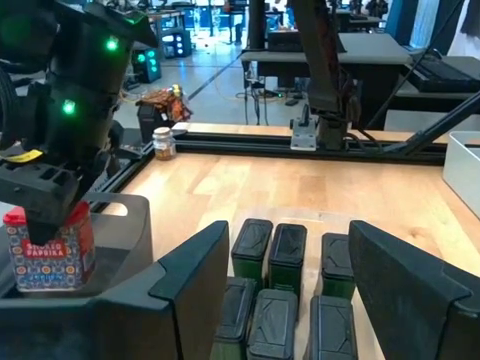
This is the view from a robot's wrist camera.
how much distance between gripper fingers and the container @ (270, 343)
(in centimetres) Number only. 14
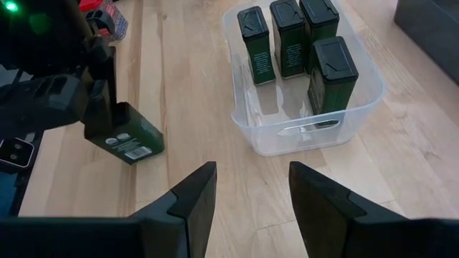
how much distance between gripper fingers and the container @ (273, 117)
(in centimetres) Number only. 20
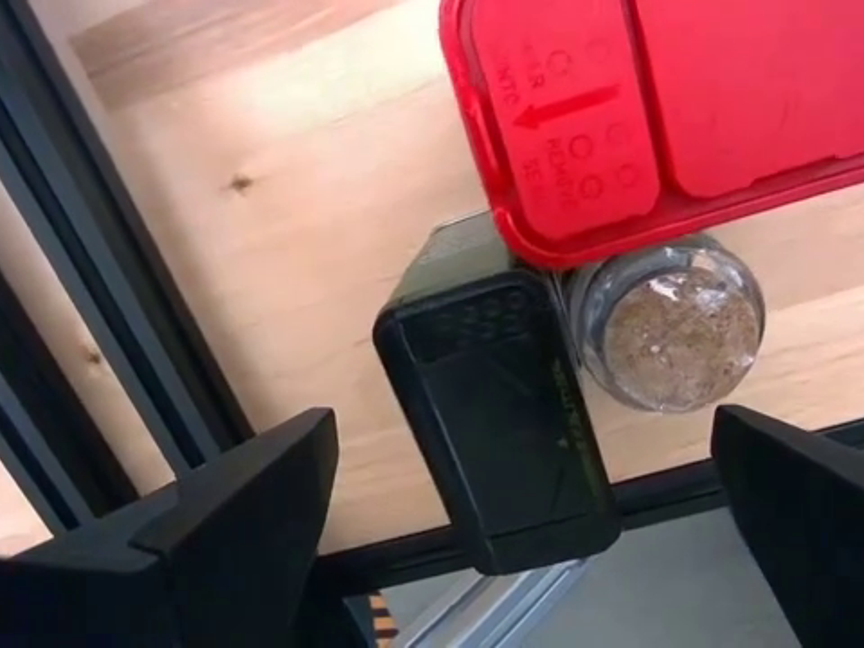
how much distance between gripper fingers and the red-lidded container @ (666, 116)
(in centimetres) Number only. 6
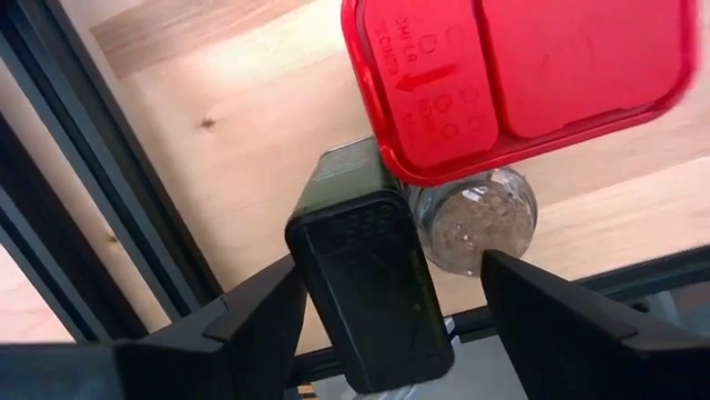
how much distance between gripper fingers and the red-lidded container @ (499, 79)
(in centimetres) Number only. 6
